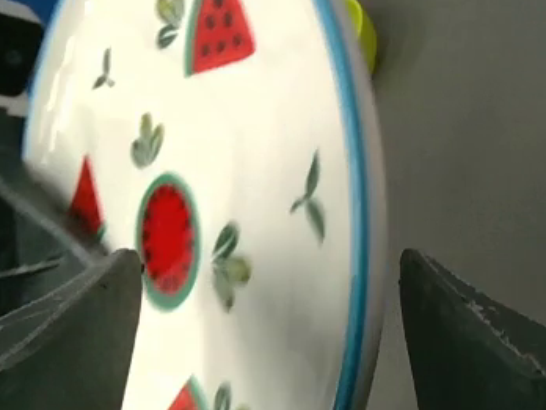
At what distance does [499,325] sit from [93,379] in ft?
0.23

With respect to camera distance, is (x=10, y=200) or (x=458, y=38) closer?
(x=10, y=200)

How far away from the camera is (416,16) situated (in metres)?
0.61

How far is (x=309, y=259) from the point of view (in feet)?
0.43

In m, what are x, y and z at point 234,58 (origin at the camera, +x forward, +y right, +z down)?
(0.158, -0.010, -0.038)

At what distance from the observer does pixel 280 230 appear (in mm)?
140

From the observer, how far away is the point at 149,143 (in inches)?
7.74

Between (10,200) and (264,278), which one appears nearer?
(264,278)

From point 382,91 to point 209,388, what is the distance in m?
0.49

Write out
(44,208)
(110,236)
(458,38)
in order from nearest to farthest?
(110,236)
(44,208)
(458,38)

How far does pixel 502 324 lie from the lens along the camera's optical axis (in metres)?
0.10

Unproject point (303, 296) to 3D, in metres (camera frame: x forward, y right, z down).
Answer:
(0.132, 0.007, 0.019)

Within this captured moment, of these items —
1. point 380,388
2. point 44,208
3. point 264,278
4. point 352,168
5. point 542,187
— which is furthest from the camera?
point 380,388

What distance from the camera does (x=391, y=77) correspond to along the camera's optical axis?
1.977 feet

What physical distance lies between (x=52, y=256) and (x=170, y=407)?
84mm

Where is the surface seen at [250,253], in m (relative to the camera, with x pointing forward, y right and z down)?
(0.151, -0.005, 0.012)

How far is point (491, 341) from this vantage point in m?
0.09

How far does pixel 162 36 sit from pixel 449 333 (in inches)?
5.09

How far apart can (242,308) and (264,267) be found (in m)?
0.01

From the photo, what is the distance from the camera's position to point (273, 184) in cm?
14.3

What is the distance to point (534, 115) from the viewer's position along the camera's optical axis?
1.536ft

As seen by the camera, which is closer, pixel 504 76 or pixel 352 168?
pixel 352 168

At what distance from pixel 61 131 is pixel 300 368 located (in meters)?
0.16
